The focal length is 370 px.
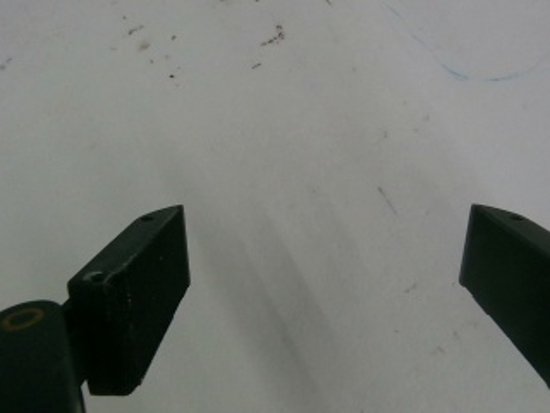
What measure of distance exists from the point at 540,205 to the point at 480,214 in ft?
0.324

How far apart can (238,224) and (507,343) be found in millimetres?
125

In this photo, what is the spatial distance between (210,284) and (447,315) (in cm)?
10.2

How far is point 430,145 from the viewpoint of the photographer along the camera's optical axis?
170 millimetres

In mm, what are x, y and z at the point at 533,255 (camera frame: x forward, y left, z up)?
(74, -53, -10)

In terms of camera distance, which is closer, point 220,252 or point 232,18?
point 220,252

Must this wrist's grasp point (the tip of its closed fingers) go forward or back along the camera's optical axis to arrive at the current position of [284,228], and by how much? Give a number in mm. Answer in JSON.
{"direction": "forward", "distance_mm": 53}

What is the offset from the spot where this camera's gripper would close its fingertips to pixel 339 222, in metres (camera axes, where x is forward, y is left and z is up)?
(0.053, -0.015, -0.001)

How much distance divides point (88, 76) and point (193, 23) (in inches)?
2.26

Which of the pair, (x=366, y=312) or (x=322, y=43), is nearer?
(x=366, y=312)

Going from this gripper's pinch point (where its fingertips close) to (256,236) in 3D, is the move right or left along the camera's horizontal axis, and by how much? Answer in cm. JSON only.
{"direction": "left", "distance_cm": 2.1}

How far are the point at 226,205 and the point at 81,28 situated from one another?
0.118 metres

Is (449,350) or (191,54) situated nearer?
(449,350)

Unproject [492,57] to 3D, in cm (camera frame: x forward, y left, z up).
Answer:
(17.8, -10.7, 7.3)

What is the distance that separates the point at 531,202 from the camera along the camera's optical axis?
16.3 cm

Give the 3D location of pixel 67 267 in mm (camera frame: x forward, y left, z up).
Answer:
(165, 89, -26)

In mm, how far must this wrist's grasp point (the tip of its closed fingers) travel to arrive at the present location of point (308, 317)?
60

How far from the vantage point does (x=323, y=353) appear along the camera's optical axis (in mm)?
154

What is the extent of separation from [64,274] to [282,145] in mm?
111

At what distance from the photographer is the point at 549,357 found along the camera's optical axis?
0.071 metres

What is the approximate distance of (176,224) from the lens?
0.307 feet

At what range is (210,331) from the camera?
0.516 feet

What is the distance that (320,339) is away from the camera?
155 mm

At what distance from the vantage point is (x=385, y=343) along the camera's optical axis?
0.504ft

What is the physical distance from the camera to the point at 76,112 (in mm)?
180
